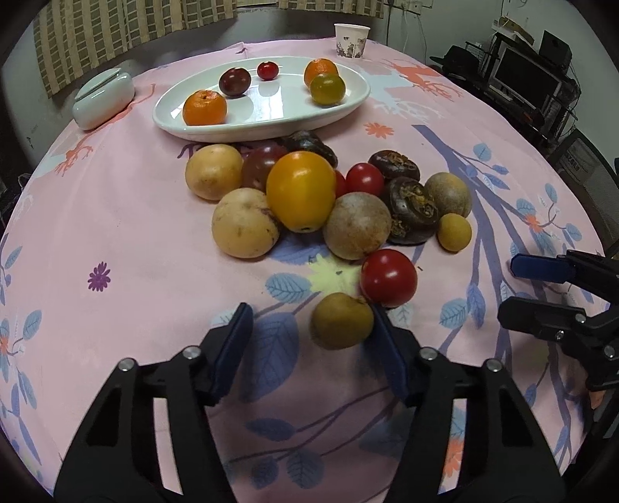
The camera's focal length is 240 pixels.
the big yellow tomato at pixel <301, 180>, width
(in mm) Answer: 36 mm
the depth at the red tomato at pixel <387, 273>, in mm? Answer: 112 mm
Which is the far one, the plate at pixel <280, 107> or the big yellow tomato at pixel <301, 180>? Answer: The plate
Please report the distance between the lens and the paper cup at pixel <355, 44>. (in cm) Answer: 33.9 cm
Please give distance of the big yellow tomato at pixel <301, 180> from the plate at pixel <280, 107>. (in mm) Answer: 179 mm
